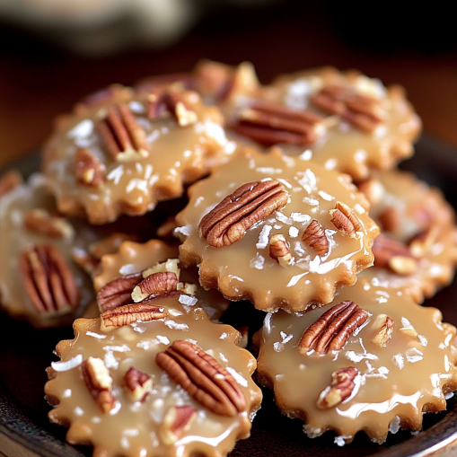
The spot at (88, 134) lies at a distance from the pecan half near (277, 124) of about 6.8 cm.
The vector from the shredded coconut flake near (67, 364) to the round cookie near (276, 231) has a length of 7.6 cm.
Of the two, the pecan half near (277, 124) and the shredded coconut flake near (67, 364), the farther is the pecan half.
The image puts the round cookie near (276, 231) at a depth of 30.4 cm.
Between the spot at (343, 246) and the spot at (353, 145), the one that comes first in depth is the spot at (343, 246).
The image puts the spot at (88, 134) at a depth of 34.6 cm.
